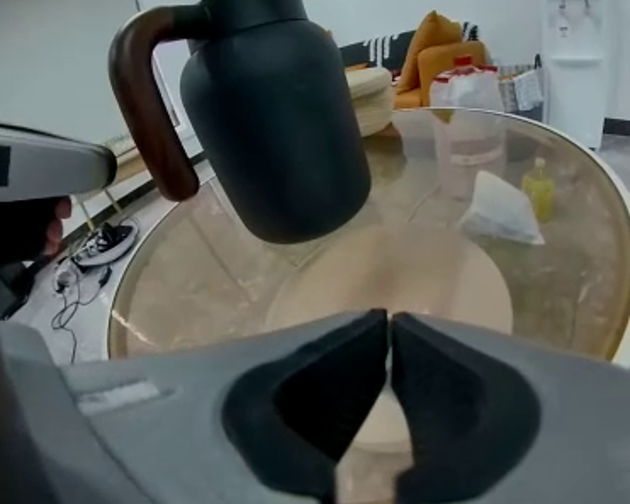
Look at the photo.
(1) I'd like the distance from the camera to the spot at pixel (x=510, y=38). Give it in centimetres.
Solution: 78.1
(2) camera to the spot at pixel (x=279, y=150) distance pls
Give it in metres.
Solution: 0.166
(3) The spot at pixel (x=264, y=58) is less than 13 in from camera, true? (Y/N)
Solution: Y
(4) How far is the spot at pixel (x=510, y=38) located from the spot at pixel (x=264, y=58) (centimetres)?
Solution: 156.6
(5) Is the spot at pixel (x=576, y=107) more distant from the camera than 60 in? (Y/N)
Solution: N
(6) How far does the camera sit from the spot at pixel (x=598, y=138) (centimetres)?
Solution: 62.6
